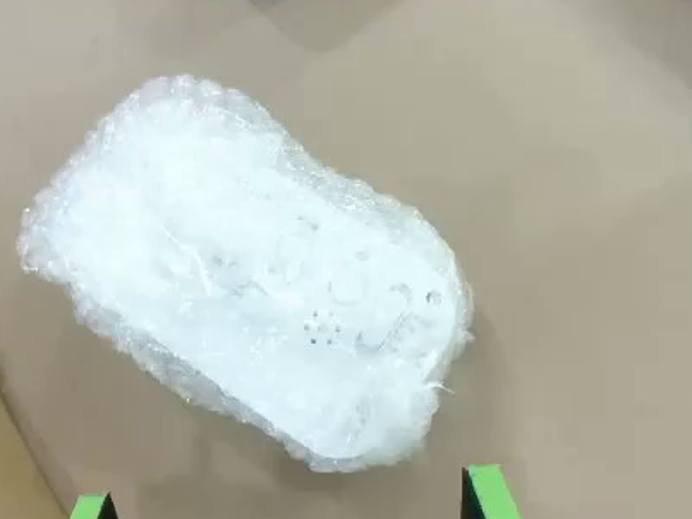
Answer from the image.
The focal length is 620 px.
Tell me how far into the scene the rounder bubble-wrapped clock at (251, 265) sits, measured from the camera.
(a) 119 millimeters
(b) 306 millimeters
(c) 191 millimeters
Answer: (c) 191 millimeters
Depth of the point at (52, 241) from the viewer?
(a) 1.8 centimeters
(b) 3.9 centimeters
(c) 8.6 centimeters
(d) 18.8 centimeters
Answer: (d) 18.8 centimeters
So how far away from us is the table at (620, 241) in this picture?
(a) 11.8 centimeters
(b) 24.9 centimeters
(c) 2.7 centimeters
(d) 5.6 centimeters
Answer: (b) 24.9 centimeters
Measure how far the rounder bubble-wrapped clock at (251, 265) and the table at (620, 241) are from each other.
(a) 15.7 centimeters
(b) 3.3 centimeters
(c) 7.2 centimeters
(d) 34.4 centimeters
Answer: (a) 15.7 centimeters
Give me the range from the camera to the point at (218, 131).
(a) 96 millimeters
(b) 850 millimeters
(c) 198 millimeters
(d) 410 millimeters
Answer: (c) 198 millimeters
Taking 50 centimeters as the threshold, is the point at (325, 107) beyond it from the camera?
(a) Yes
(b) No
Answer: (b) No
